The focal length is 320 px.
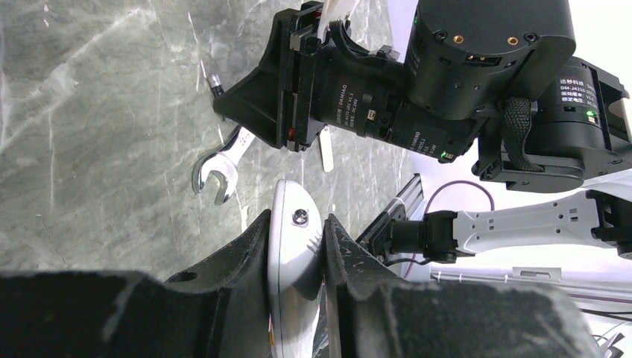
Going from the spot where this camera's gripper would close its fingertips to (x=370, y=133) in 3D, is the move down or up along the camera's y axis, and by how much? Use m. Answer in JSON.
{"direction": "up", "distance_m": 0.051}

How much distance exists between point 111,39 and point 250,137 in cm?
14.2

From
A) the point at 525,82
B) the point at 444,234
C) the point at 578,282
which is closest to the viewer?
the point at 525,82

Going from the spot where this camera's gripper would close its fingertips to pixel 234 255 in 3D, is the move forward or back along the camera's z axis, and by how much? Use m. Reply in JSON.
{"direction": "back", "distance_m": 0.057}

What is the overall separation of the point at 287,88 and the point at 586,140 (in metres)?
0.185

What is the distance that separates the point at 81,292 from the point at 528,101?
204 mm

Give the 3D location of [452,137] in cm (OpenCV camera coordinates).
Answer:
(8.8, -2.8, 20.6)

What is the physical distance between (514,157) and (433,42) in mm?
94

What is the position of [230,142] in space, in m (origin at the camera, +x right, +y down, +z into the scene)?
(-0.081, -0.036, 0.307)

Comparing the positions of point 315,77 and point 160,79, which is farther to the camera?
point 160,79

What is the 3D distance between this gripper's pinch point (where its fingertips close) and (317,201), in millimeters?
282

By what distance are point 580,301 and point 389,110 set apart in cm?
82.4

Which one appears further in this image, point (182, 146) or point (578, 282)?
point (578, 282)

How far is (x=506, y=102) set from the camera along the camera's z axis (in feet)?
0.579

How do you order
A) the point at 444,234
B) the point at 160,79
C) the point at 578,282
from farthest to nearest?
the point at 578,282
the point at 444,234
the point at 160,79

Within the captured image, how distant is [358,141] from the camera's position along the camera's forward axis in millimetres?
552

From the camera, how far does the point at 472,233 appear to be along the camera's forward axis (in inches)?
19.86

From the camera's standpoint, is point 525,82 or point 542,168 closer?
point 525,82

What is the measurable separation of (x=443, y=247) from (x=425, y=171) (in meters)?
0.354

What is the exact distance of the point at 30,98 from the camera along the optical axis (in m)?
0.182

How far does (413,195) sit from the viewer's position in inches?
31.33

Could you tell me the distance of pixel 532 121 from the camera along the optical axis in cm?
19.7

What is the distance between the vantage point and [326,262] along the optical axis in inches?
4.41

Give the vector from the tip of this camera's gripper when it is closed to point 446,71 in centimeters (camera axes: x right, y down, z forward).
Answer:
(6.8, -6.9, 0.2)

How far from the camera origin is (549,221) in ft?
1.353

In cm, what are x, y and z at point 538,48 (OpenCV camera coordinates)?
(9.8, -5.8, 13.9)

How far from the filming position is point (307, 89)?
21.4 centimetres
